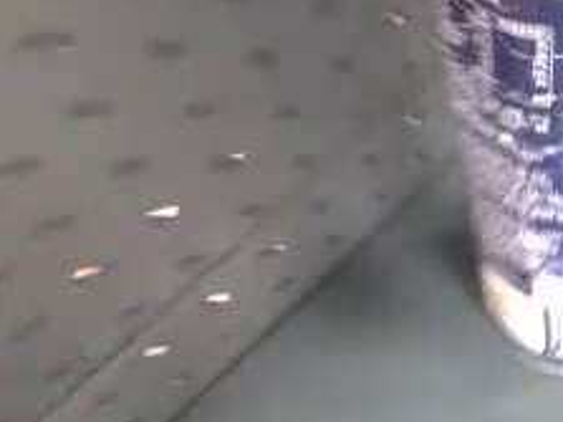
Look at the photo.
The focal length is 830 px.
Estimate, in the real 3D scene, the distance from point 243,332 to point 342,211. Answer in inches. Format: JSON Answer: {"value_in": 2.2}
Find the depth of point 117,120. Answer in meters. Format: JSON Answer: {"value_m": 0.212}
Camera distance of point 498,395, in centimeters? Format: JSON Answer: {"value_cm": 28.9}
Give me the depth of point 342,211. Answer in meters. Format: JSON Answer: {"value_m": 0.303}
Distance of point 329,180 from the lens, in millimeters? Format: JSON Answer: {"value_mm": 289}
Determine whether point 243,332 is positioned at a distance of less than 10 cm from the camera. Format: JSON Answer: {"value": false}
